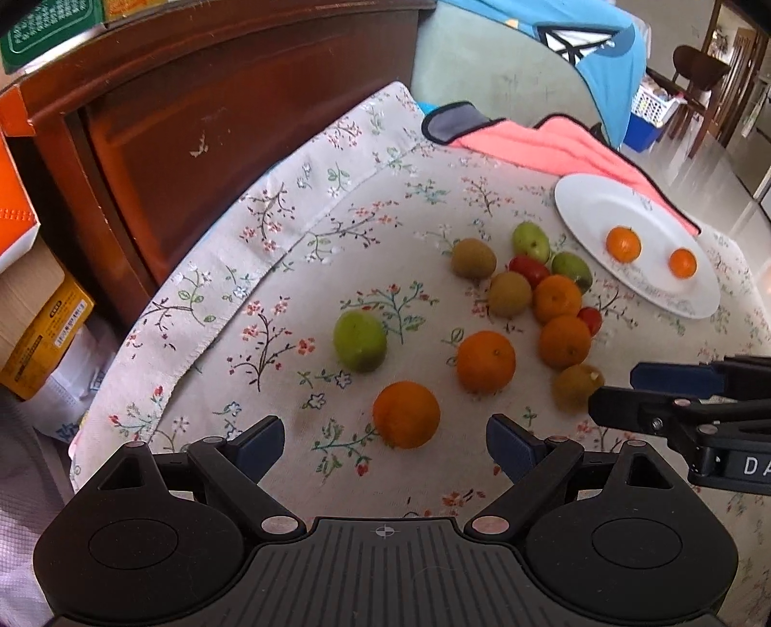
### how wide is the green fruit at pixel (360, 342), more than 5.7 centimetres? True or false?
false

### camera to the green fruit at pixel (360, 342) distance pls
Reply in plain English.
Maybe 18.1 centimetres.

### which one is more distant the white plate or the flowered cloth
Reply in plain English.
The farther one is the white plate.

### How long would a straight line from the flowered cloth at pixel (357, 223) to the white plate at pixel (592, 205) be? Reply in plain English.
It comes to 24.5 centimetres.

